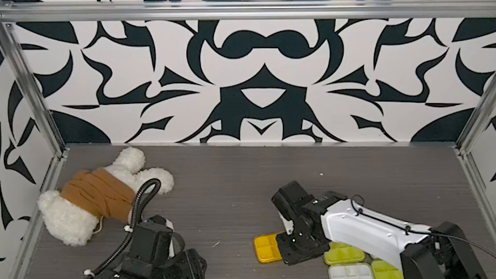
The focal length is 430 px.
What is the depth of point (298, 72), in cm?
110.1
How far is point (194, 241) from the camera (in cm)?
103.2
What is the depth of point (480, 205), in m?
1.159
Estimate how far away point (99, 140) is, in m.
1.262
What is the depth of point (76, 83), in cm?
111.9
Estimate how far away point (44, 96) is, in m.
1.141
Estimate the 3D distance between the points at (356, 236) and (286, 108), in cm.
60.6
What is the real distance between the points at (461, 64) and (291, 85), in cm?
42.6
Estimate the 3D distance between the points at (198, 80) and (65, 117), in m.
0.394
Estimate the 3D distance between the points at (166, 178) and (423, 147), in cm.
74.3
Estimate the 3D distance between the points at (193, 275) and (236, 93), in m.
0.558
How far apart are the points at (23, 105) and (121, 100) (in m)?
0.243
